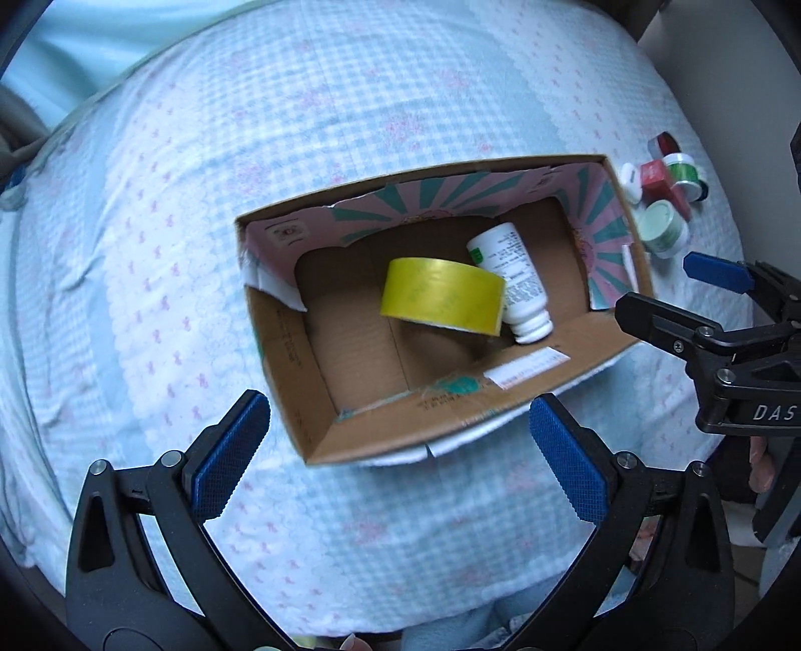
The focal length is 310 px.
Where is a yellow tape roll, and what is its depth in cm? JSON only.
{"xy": [424, 290], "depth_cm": 20.4}
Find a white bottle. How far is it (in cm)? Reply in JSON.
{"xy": [499, 252], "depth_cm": 25.1}
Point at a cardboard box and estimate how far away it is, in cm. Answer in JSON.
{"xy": [360, 383], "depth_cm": 27.4}
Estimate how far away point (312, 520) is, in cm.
26.0
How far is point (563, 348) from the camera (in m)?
0.236
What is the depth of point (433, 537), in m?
0.267
